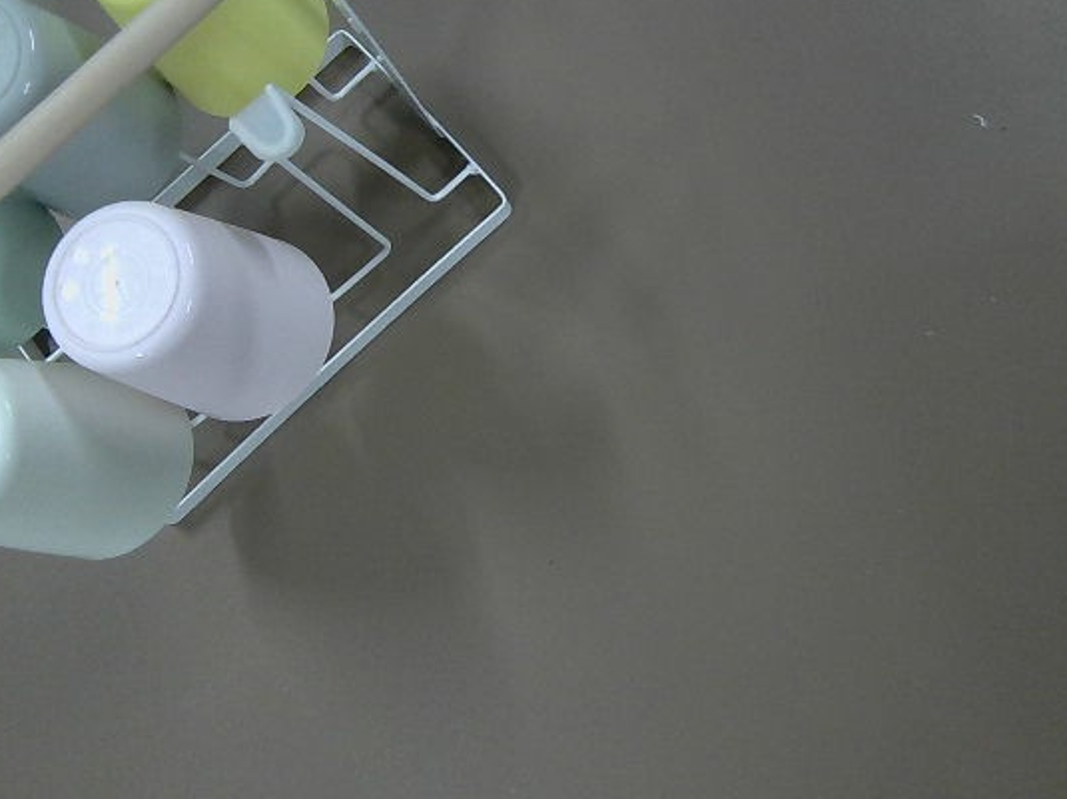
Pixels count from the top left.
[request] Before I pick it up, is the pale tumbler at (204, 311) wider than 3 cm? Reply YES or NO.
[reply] YES.
